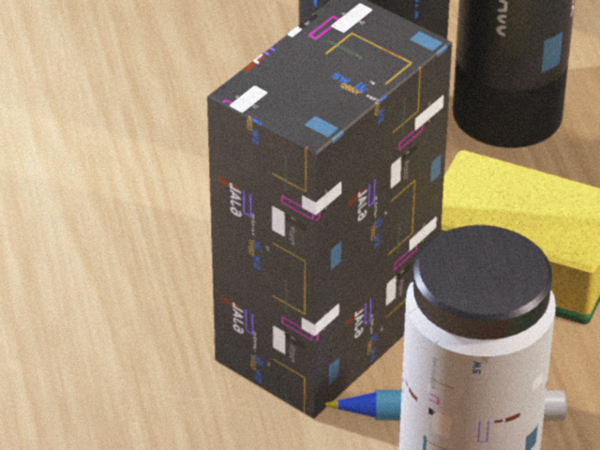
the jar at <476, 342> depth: 99 cm
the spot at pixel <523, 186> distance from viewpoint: 120 cm
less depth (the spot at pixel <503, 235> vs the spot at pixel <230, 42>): the spot at pixel <503, 235>
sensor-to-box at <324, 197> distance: 104 cm
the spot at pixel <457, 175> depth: 120 cm
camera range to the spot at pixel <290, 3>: 137 cm
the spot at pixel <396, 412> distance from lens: 113 cm
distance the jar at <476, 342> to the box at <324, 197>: 10 cm
